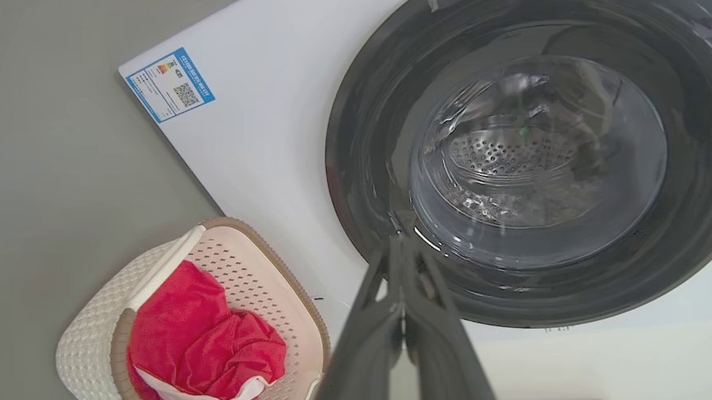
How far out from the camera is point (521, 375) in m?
1.347

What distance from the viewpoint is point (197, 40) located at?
509 millimetres

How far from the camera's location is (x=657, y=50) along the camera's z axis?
334mm

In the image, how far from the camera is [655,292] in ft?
1.550

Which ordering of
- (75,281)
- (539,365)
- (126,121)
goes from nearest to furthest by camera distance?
(75,281) < (126,121) < (539,365)

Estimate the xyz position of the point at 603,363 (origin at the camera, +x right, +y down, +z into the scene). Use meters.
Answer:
(0.803, 0.536, 1.191)

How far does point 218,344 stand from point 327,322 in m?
0.233

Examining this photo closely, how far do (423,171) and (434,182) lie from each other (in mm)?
26

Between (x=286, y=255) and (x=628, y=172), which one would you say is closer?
(x=628, y=172)

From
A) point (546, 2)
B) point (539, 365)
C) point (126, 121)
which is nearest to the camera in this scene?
point (546, 2)

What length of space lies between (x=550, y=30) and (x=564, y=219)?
27.2 cm

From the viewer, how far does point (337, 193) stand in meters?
0.540

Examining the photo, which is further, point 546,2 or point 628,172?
point 628,172

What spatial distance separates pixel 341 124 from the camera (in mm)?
481

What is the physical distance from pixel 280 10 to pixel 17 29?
0.329m

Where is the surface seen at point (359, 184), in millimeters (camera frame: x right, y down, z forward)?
(5, -21, 526)

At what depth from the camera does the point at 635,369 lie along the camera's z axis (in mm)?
1164

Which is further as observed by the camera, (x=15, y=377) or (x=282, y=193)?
(x=282, y=193)

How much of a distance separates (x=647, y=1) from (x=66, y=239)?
67.4cm

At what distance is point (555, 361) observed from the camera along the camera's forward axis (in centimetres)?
125.5

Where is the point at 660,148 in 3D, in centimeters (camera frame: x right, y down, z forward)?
(34.3, -5.8, 40.0)

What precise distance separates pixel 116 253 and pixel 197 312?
0.131m

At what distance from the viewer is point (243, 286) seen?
1.920 ft
